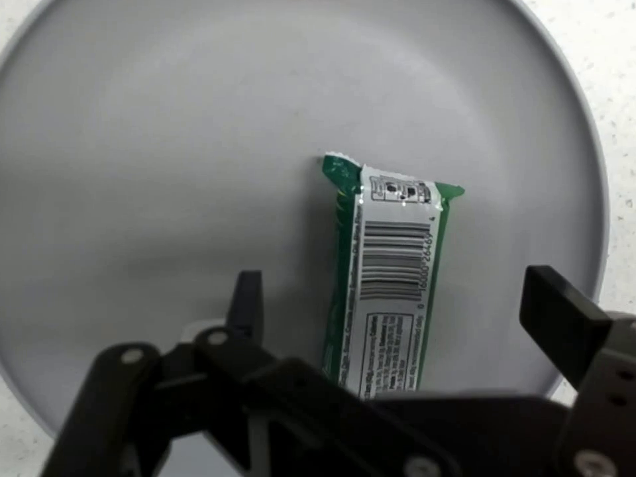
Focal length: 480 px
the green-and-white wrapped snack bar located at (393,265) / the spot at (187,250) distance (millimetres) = 89
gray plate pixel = (138,132)
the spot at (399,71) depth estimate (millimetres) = 195
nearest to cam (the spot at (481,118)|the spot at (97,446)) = spot at (97,446)
